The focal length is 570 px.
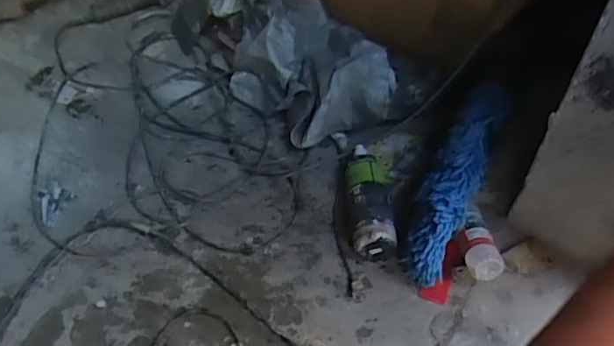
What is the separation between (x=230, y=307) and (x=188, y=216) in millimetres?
218

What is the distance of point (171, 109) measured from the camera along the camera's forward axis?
1344 mm

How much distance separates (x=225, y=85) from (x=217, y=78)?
1.45 inches

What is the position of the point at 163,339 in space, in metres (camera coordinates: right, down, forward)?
(-0.251, 0.291, 1.000)

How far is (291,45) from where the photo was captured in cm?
128.7

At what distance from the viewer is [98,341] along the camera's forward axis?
1.001 meters

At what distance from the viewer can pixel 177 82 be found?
1396 millimetres

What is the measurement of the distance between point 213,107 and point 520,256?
29.34 inches

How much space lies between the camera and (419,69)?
1291 mm

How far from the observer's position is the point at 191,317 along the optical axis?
1025 millimetres

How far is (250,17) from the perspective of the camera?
1281 millimetres

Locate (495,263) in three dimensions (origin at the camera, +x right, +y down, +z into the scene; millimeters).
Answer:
(338, 162, 1026)

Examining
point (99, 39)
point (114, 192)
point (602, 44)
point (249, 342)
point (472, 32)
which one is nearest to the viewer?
point (602, 44)

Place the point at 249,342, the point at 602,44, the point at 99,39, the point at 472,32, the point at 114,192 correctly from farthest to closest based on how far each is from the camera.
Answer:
the point at 99,39 > the point at 472,32 > the point at 114,192 > the point at 249,342 > the point at 602,44

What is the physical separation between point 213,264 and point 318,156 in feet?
1.125

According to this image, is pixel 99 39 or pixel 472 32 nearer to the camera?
pixel 472 32

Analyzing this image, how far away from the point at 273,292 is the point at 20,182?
58.5 cm

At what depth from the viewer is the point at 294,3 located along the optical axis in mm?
1330

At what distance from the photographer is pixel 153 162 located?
1244 mm

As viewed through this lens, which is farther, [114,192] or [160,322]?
[114,192]

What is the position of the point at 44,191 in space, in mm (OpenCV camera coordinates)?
(-542, 38, 1190)

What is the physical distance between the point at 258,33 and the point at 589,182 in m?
0.730

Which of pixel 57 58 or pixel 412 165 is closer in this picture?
pixel 412 165
